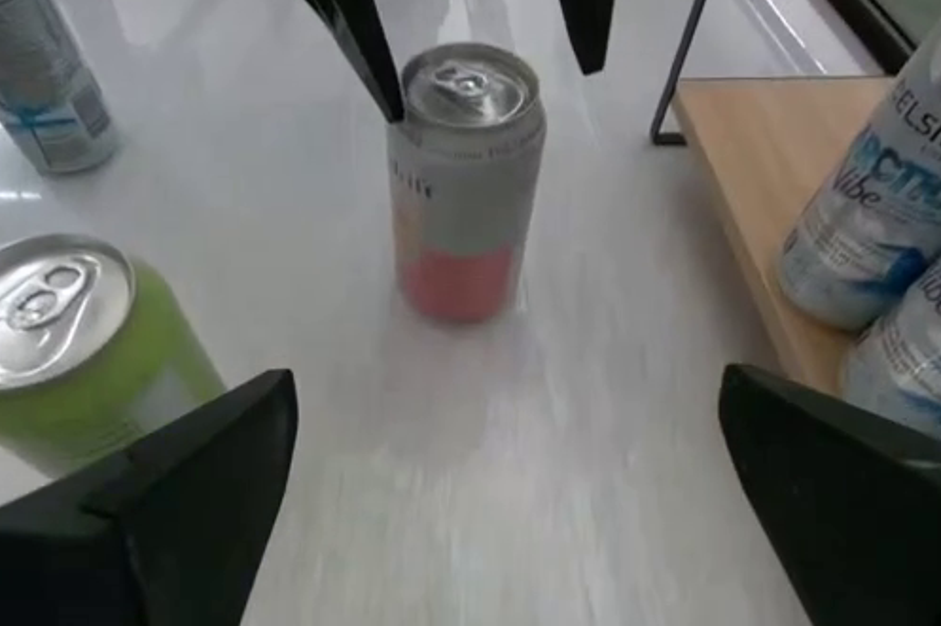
Q: If columns are counted from the image's left edge, is the silver lid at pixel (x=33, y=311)'s column number minus the tall can at pixel (x=466, y=142)'s negative or positive?
(1) positive
(2) negative
A: (2)
Q: Someone told to hand over the right one of the tall can at pixel (x=466, y=142) and the silver lid, as seen in this photo, gives the tall can at pixel (x=466, y=142). Was that wrong?
(1) no
(2) yes
A: (1)
Q: With a dark bar growing down from the image's top, would the tall can at pixel (x=466, y=142) stay uncovered longer than the silver lid?
(1) yes
(2) no
A: (2)
